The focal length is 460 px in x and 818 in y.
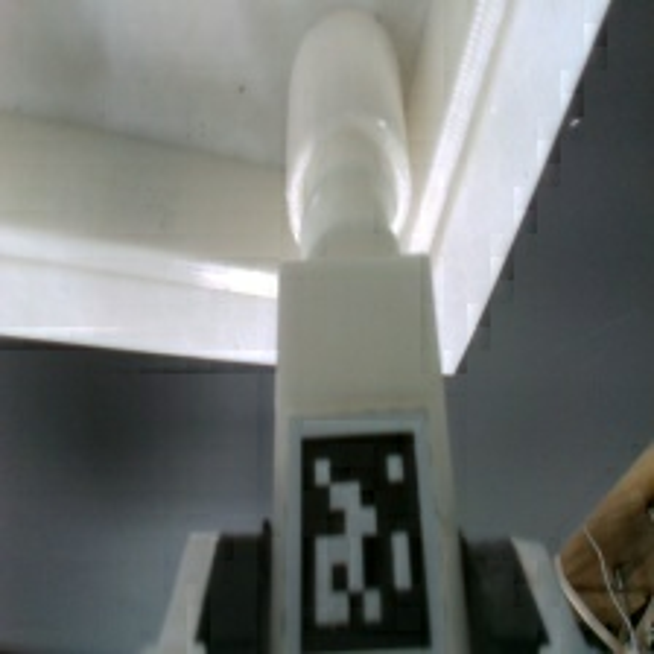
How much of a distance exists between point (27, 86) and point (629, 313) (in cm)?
22.8

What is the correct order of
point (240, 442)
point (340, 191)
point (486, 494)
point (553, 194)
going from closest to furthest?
point (340, 191) → point (553, 194) → point (240, 442) → point (486, 494)

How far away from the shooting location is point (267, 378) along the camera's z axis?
0.209 metres

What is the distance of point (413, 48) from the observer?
0.133 m

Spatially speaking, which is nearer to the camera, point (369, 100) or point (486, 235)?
point (369, 100)

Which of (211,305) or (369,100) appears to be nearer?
(369,100)

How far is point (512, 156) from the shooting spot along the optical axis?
0.117 metres

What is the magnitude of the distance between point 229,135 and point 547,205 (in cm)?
11.3

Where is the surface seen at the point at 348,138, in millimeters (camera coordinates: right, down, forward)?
(4, -21, 96)

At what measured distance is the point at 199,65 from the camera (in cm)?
13.3

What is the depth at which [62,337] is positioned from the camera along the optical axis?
0.470 feet

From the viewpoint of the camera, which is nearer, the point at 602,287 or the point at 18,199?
the point at 18,199

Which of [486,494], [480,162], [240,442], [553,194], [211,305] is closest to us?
[480,162]

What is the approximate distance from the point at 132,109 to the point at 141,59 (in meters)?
0.011

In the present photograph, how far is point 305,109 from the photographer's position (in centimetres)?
10.1

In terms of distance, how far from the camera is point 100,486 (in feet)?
0.814

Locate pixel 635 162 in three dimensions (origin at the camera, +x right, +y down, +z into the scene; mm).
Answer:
(105, -31, 160)

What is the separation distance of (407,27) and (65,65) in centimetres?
9.7

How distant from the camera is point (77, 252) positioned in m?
0.131

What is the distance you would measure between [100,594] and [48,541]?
0.174 ft

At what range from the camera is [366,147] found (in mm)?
96

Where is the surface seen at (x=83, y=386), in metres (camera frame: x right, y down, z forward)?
(-0.110, 0.016, 0.205)

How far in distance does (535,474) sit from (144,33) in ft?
0.771
